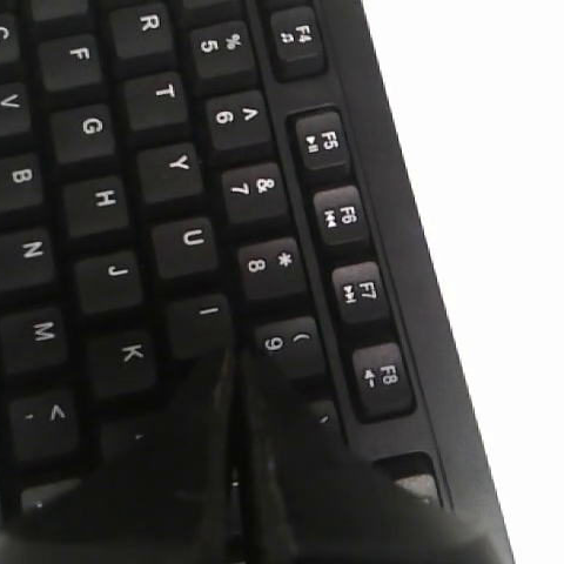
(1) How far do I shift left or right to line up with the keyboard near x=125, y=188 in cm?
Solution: 2.6 centimeters left.
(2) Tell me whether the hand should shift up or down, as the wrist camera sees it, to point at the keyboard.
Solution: Up.
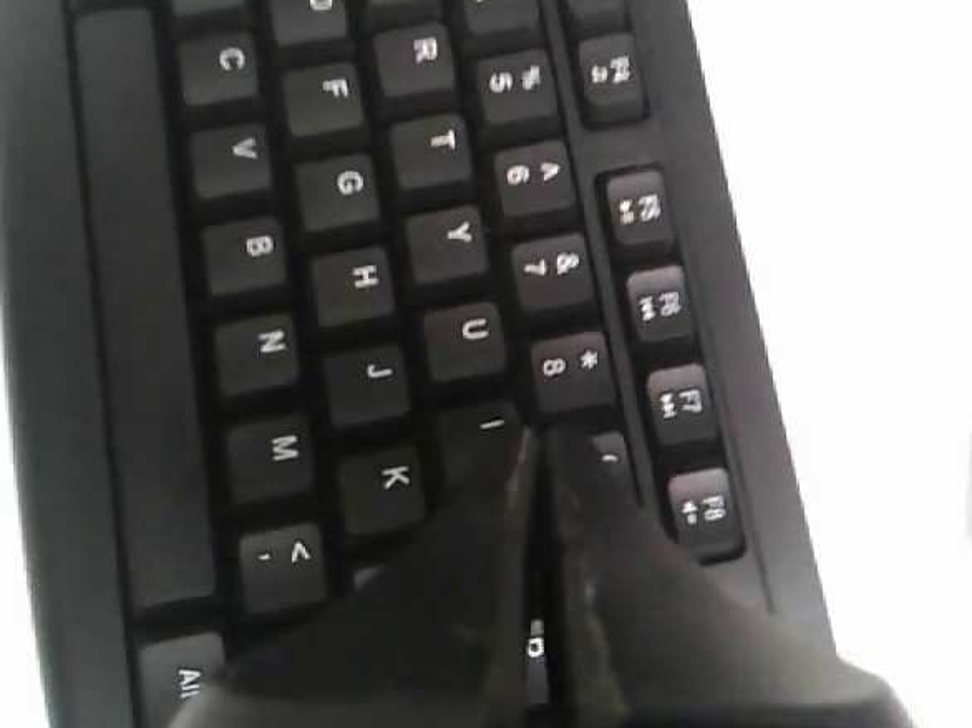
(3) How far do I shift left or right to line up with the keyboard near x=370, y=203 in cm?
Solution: 3.2 centimeters left.
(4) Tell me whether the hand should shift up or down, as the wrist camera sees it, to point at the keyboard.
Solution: Up.
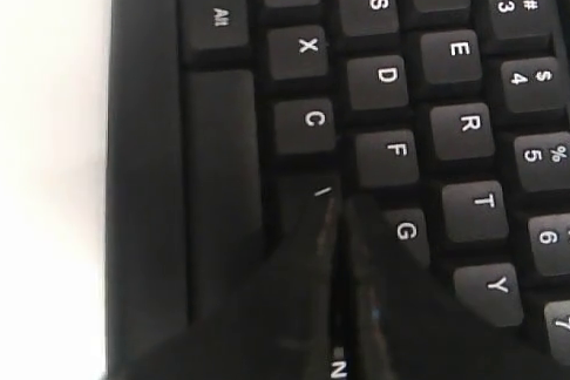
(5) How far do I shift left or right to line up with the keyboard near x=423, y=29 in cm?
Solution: 2.2 centimeters right.
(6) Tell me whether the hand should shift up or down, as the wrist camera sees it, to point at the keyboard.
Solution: Up.
